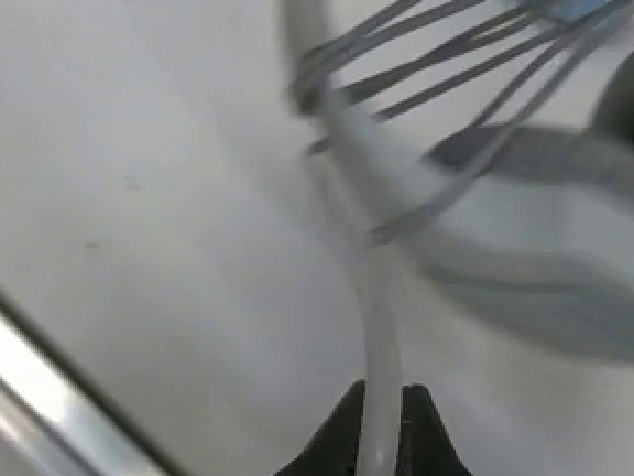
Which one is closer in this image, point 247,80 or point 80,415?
point 80,415

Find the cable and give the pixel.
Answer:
(381, 355)

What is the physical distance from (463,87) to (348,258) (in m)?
0.15

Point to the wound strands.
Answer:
(489, 36)

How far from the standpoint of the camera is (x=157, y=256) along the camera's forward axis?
17.09 inches

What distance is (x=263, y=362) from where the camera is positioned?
0.42 m

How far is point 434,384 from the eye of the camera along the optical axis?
44.0 cm

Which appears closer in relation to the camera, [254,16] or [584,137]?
[584,137]

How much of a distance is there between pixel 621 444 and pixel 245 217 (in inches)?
9.31

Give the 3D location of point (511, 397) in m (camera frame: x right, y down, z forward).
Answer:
(0.103, 0.085, 0.447)

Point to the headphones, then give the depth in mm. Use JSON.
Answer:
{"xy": [602, 245], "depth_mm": 260}

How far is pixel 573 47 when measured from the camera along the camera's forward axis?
1.891ft

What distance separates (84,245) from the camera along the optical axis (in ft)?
1.40

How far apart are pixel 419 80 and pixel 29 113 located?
22.1 centimetres

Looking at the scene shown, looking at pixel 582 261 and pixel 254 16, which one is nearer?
pixel 582 261

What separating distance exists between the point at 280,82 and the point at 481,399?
0.688ft

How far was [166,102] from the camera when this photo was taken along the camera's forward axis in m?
0.48

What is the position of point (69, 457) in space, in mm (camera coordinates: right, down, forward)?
(-106, 94, 380)

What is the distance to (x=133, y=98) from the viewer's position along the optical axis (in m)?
0.47

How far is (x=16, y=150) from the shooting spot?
0.44m
